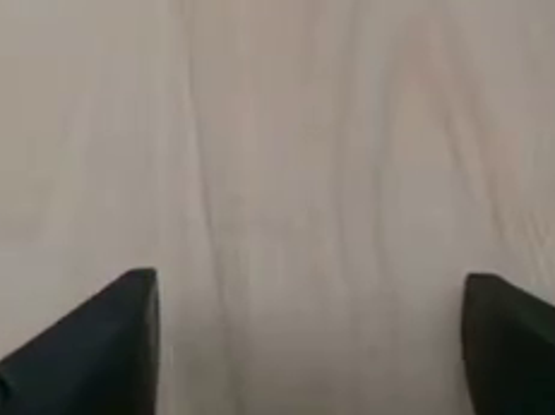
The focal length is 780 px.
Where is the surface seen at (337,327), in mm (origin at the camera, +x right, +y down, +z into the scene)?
(8, 17, 112)

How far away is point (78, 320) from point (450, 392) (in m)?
0.052

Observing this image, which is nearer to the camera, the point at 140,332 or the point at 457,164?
the point at 140,332

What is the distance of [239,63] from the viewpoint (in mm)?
127

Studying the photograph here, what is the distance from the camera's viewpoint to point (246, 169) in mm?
121

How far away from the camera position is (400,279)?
113 millimetres

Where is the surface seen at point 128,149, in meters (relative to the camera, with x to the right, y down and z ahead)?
(-0.024, -0.009, 0.123)

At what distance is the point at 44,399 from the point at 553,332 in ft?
0.176

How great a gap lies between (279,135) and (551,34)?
4.6cm

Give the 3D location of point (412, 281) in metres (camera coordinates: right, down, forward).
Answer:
(0.019, 0.011, 0.113)

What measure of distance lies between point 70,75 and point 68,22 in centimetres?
1.0

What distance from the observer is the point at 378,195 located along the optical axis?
0.118 metres

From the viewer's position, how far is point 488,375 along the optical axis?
9.9 centimetres

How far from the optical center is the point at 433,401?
0.352 feet

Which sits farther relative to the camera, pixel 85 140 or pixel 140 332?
pixel 85 140

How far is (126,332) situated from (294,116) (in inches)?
2.01

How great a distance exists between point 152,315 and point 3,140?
0.152 ft

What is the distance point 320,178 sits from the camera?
12.0 centimetres

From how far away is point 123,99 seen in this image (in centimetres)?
12.6

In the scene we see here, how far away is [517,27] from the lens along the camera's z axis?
0.414ft

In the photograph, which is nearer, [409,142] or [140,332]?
[140,332]
